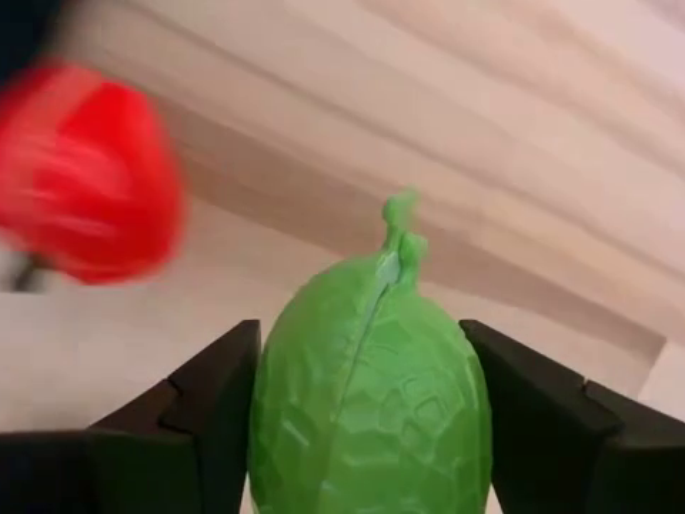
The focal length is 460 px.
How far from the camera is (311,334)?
3.17 inches

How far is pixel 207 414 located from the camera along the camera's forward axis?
62 millimetres

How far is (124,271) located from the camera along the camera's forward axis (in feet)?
0.41

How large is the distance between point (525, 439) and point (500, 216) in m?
0.12

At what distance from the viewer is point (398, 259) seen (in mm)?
93

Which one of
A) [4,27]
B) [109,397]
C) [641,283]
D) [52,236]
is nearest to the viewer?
[52,236]

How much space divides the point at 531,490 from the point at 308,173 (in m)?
0.12

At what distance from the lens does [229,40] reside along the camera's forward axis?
6.25 inches

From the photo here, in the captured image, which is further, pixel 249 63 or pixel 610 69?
pixel 610 69

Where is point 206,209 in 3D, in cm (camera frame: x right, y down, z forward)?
(-5.0, -1.7, 16.6)

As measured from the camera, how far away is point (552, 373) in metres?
0.08

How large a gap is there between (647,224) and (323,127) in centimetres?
14.1

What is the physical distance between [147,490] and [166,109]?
0.14 m

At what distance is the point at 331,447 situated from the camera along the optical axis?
70 millimetres

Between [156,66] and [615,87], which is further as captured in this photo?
[615,87]

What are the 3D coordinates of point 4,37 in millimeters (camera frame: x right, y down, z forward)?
(-107, -69, 141)

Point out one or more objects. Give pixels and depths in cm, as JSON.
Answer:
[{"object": "red strawberry-like toy", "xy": [66, 170], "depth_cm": 11.1}, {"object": "light green fruit", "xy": [370, 393], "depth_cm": 7.3}]

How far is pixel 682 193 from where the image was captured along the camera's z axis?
196 mm
